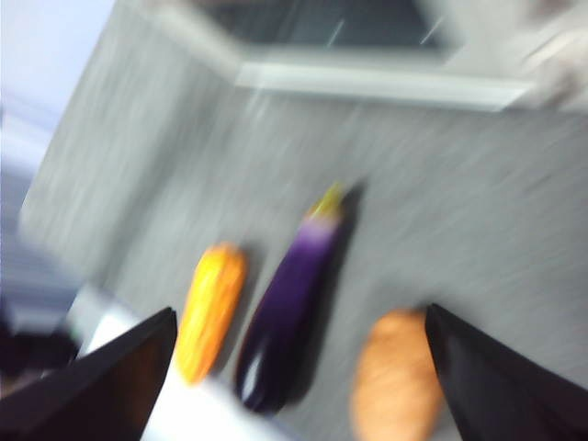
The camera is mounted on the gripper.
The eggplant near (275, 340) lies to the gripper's left.
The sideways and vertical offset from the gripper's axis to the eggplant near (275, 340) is 0.021 m to the left and 0.132 m down.
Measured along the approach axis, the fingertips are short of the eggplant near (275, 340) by 0.162 m.
